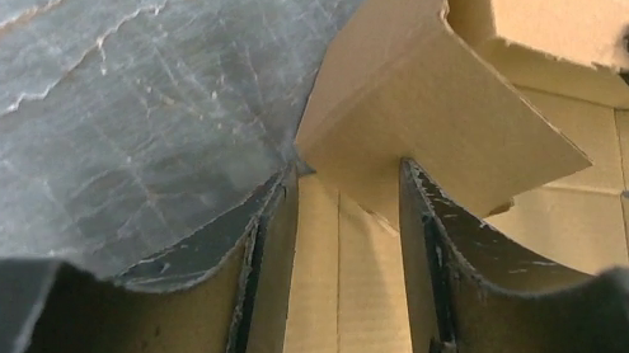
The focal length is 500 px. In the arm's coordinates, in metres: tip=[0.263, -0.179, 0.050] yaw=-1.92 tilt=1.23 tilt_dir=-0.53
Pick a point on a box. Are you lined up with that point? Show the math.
Box: at (449, 84)
Where the gripper would land if lowered straight down: (299, 196)
Gap right in the image ~ 0.012 m
Gap up in the image ~ 0.018 m
Image right, in the arm's axes = (cos(yaw), sin(yaw)) = (cos(-1.92), sin(-1.92)) = (-0.342, -0.940)
Image up, in the arm's axes = (-sin(yaw), cos(yaw)) = (0.940, -0.342)
Move = gap right * image right + gap up * image up = 0.012 * (-0.342, -0.940) + 0.018 * (0.940, -0.342) = (0.013, -0.017) m
Target = tip + move = (0.263, -0.179) + (0.013, -0.017) = (0.276, -0.196) m
Length of the move = sqrt(0.013**2 + (-0.017)**2) = 0.021 m
Lined up (within 0.02 m)? 0.021 >= 0.02, so no
